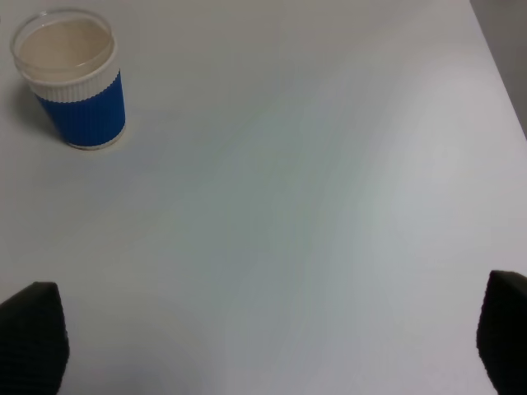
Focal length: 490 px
**Question:** How far to the left or right of where the gripper is pointing is the ridged blue-banded cup, in m? Roughly is fine.
**Answer:** 0.14 m to the left.

**Question:** What's the approach distance from the fingertips to the ridged blue-banded cup, in m? Roughly is fine.
**Answer:** About 0.27 m.

